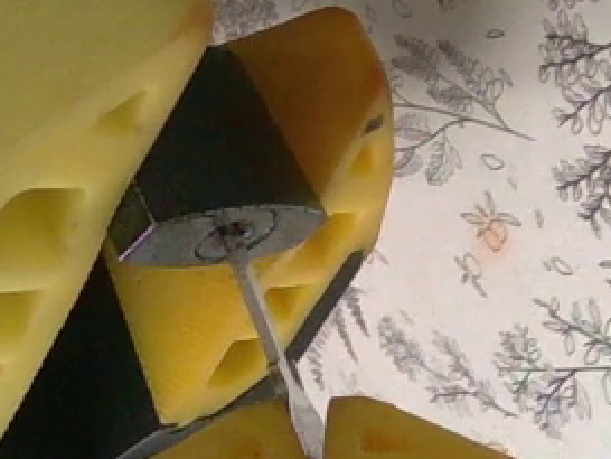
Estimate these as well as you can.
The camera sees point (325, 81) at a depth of 11.3 cm.
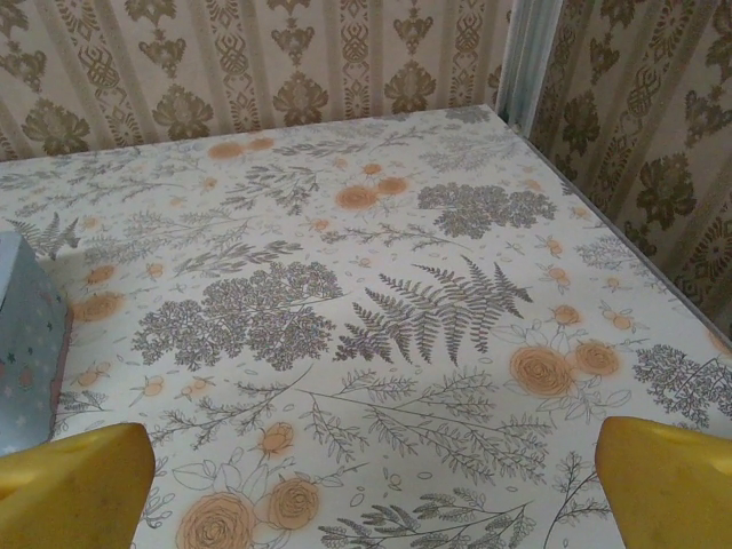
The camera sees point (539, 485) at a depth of 24.3 cm.
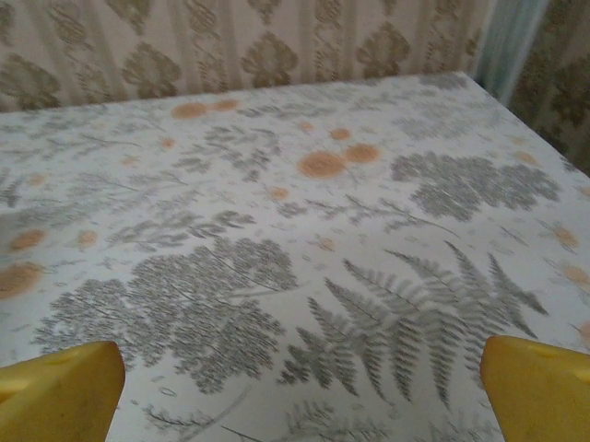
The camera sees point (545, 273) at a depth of 22.5 cm.
